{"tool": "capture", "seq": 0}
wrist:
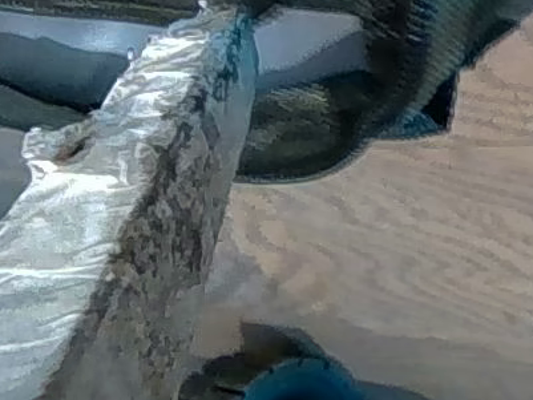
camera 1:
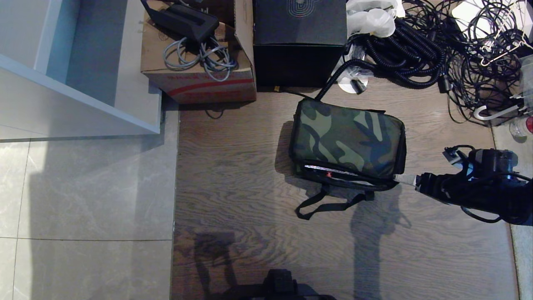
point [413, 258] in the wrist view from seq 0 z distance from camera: 0.443 m
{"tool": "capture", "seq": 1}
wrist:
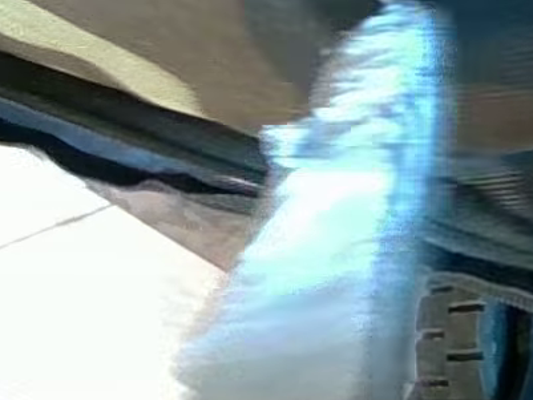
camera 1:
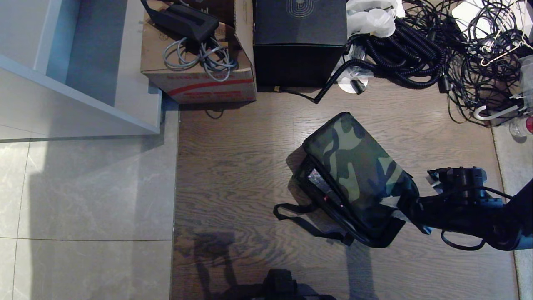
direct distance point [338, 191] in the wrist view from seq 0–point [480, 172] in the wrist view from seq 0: 0.089 m
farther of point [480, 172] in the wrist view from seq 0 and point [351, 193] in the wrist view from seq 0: point [351, 193] in the wrist view from seq 0
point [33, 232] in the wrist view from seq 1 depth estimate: 0.890 m
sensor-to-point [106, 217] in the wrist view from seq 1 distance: 0.779 m
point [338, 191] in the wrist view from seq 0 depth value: 0.440 m
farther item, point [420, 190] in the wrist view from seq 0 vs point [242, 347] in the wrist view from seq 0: point [242, 347] in the wrist view from seq 0
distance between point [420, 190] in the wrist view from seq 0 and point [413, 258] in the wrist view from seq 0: 0.053 m
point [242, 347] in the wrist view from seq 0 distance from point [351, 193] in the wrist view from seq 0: 0.221 m
